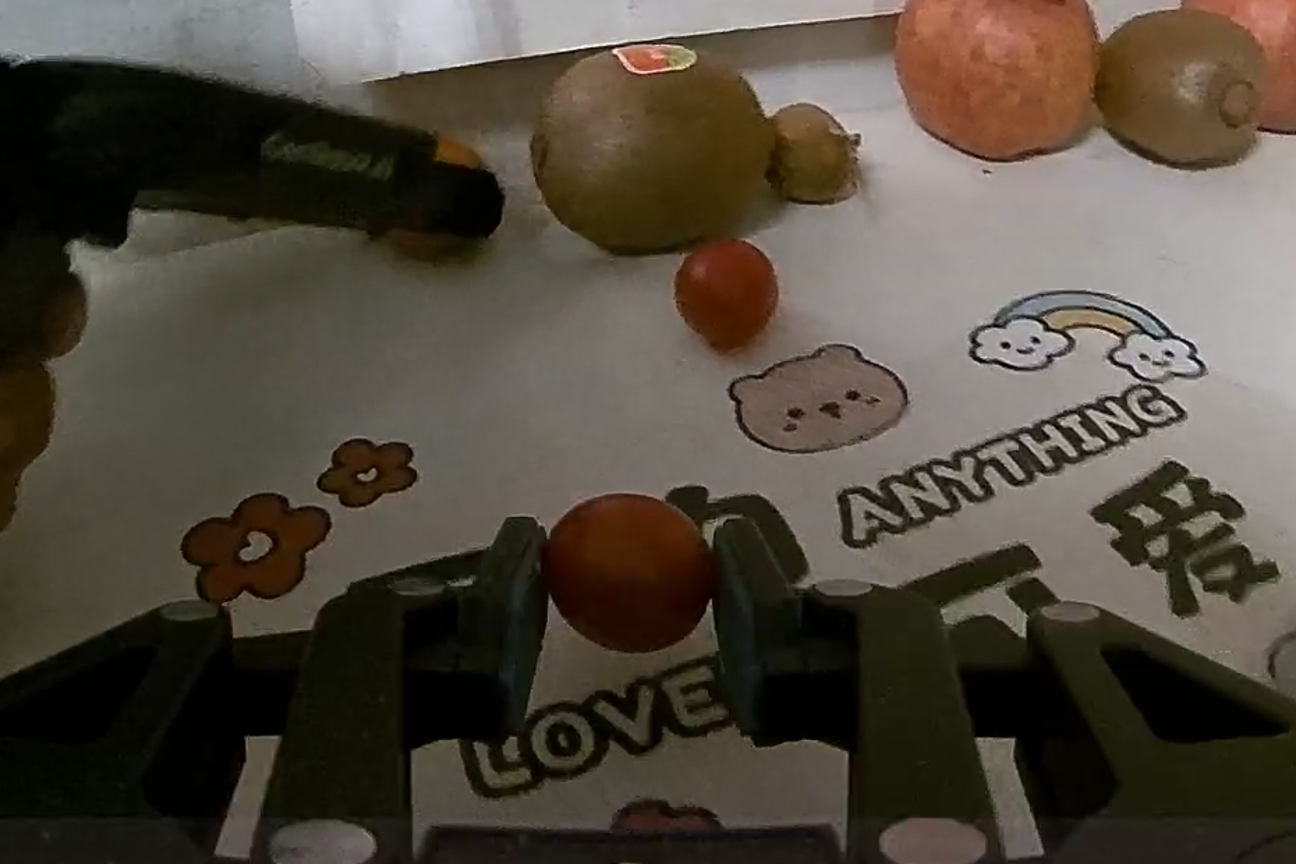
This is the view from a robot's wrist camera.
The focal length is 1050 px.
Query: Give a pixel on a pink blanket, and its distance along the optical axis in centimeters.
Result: There isn't a pink blanket in this view.
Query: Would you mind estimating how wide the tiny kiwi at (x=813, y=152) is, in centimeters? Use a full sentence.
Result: Width-wise, the tiny kiwi at (x=813, y=152) comes in at 2.5 cm.
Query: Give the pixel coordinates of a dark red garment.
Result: No dark red garment in view, so I can't say.
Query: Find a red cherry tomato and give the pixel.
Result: (x=629, y=570)
